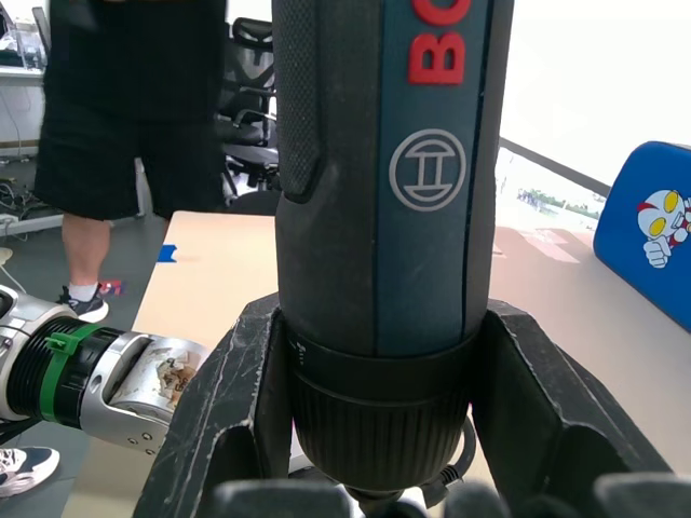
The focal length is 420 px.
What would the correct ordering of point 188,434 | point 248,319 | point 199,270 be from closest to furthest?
point 188,434 → point 248,319 → point 199,270

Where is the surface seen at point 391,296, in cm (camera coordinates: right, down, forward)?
(0.6, 0.6, 6.4)

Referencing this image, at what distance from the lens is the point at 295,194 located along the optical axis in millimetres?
65

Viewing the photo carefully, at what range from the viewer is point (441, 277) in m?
0.065

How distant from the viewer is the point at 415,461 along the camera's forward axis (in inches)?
3.15

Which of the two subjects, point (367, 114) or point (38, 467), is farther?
point (38, 467)

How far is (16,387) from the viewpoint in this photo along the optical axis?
0.215 meters

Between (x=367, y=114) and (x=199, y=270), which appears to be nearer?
(x=367, y=114)

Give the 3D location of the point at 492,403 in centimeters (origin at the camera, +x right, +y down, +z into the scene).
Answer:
(2.5, 2.6, 7.5)

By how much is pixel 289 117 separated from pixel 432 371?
0.152 feet

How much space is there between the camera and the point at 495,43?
60 millimetres

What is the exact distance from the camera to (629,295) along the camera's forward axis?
0.566 m

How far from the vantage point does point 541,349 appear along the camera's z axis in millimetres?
67

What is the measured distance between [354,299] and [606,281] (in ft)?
2.094

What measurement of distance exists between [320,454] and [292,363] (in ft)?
0.067

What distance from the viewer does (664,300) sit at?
1.750ft

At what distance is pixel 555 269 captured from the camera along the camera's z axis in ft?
1.979

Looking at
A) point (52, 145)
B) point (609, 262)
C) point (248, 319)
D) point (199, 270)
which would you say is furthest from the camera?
point (52, 145)

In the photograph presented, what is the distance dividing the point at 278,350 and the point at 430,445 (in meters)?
0.034

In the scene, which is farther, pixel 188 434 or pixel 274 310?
pixel 274 310

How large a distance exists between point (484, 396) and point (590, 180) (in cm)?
103.3

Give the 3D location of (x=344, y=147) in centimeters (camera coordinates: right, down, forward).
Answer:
(-0.1, -1.5, 5.9)
